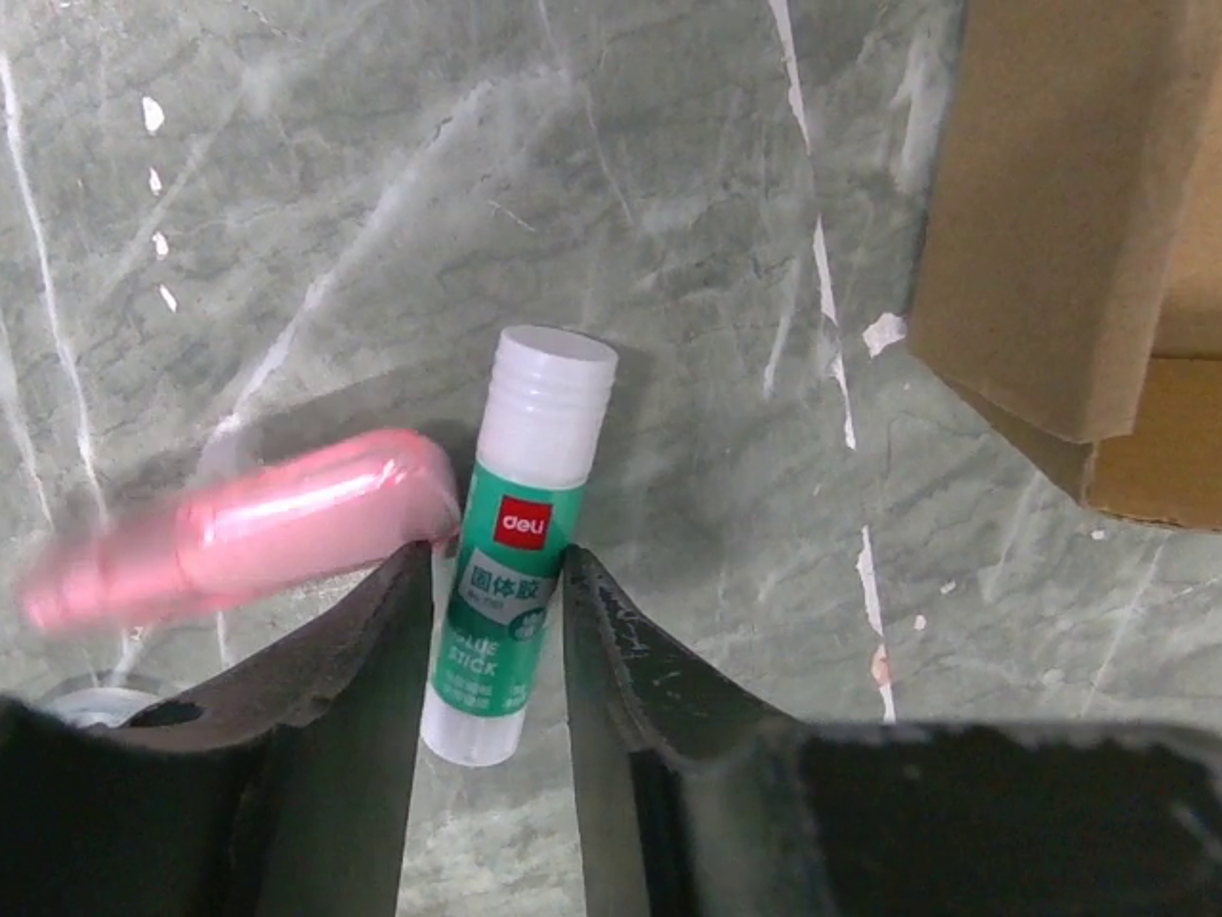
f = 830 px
Cropping away the half of the image with the part of the box at (1125, 319), which half would be kept, right or left?
a. left
b. right
a
Would turning the camera to the right make the box at (1125, 319) drift toward the edge of the frame?
a. no
b. yes
a
A person facing toward the camera: which side of the pink tube at (310, 520) is the green-and-white tube at (552, 363) on for them, right or left?
a. right
b. left
b
If a box is put right beside the pink tube at (310, 520) on its left-hand side in the picture, is it horizontally closer to the green-and-white tube at (552, 363) than the pink tube at (310, 520) is?
a. no
b. yes
a
